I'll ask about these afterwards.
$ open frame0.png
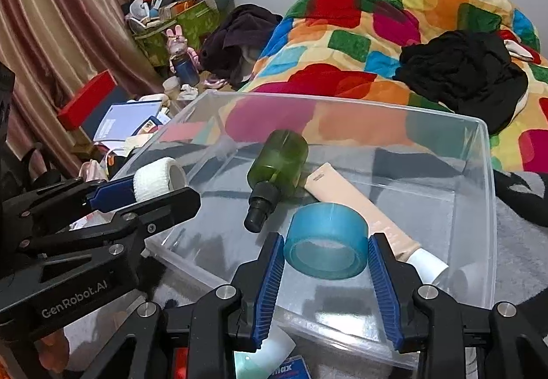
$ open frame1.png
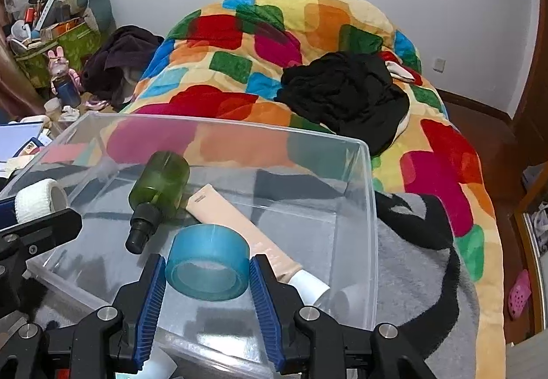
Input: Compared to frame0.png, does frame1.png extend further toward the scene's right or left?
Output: right
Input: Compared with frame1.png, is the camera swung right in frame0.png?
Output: no
